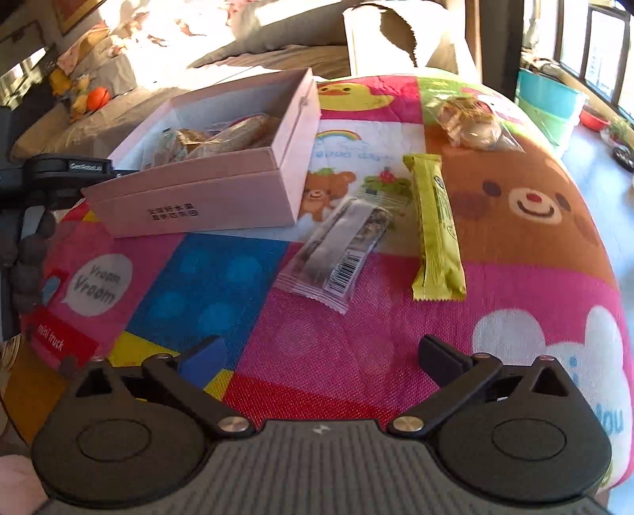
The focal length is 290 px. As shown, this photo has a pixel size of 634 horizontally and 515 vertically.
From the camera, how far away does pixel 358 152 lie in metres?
0.271

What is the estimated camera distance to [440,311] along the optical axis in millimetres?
161

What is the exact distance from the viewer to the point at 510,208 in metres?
0.199

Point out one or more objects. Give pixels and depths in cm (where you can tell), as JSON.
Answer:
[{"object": "teal bin", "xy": [551, 107], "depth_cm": 80.2}, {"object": "mat", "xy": [317, 341], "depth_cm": 16.2}, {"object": "yellow-green bar", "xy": [436, 226], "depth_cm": 17.5}, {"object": "clear-wrapped snack", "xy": [341, 254]}]

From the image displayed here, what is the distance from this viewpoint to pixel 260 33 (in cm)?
99.5

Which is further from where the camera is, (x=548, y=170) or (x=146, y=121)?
(x=146, y=121)

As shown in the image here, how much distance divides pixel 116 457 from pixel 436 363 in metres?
0.110

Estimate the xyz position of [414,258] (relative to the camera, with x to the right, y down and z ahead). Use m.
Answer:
(0.061, -0.007, 0.188)

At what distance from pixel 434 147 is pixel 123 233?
317mm

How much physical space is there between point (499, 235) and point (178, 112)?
0.392 m

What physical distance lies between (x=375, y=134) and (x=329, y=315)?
214mm

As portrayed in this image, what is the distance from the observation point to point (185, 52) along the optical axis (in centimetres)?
109.2

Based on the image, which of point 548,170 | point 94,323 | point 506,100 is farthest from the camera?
point 506,100

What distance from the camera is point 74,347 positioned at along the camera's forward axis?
0.169 meters

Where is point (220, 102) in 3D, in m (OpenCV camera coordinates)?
(-0.127, -0.209, 0.317)

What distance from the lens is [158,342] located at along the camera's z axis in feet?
0.555

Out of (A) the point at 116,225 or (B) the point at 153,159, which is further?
(B) the point at 153,159

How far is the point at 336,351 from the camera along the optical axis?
0.513 ft
